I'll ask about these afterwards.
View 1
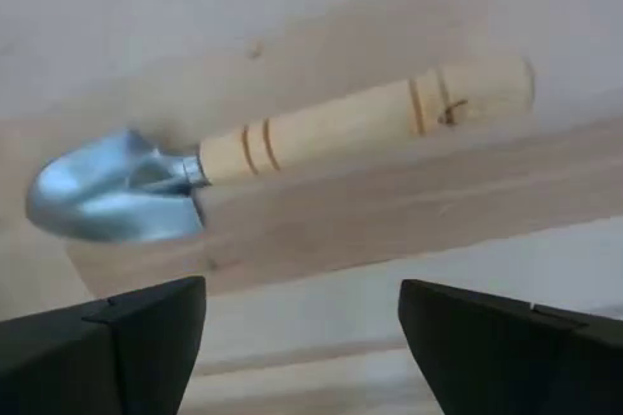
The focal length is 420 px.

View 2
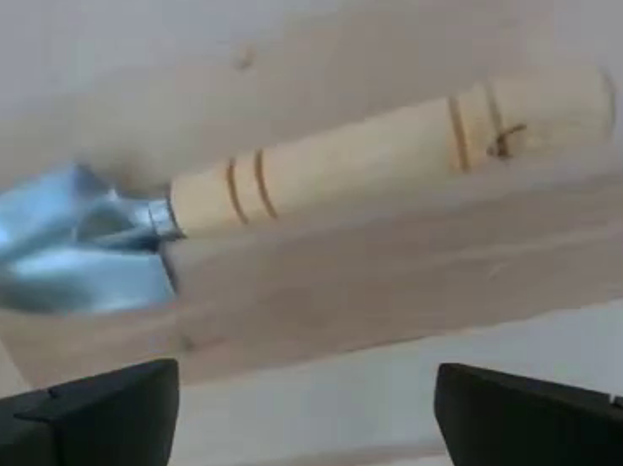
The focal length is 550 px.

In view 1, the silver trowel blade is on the left.
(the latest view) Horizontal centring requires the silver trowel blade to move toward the right.
